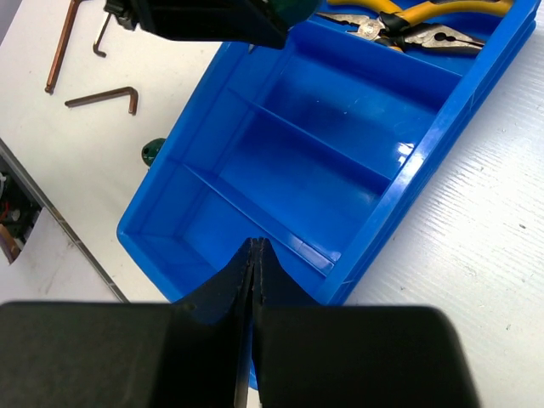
(1) Find the depth of the surface at (519, 131). Roughly is fine. Don't use digits.
Solution: twenty-five centimetres
(2) Find the depth of the surface at (147, 272). Roughly is fine. Don't use digits.
Solution: twenty-nine centimetres
(3) Find the depth of the surface at (252, 246). Roughly is fine. Don't use digits.
Solution: thirteen centimetres
(4) Find the depth of the surface at (133, 84). Roughly is fine. Don't use digits.
Solution: forty-six centimetres
(5) Find the depth of the surface at (200, 165). Roughly is fine. Don't use digits.
Solution: thirty-three centimetres
(6) Find the depth of the surface at (32, 163). Roughly is fine. Don't use digits.
Solution: fifty-five centimetres
